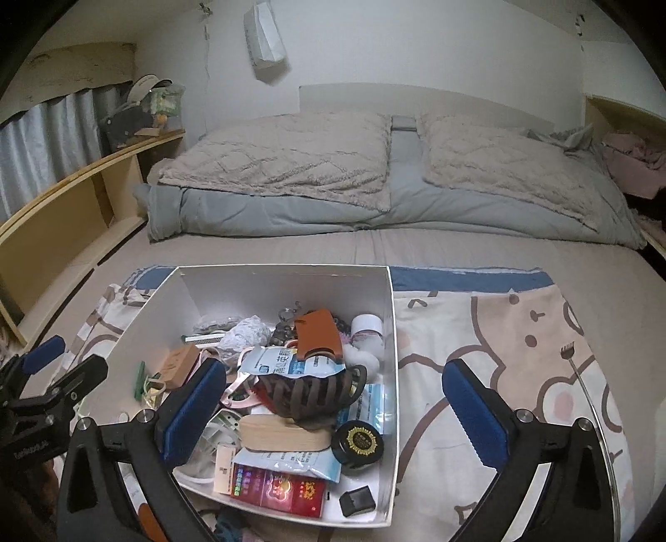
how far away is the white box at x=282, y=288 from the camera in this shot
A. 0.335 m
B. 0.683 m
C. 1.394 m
A
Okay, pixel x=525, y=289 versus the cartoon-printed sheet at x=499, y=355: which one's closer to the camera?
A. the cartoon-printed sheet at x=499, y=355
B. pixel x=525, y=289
A
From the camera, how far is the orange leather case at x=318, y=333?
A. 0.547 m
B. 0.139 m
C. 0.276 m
C
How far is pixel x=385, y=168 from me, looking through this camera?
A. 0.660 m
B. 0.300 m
A
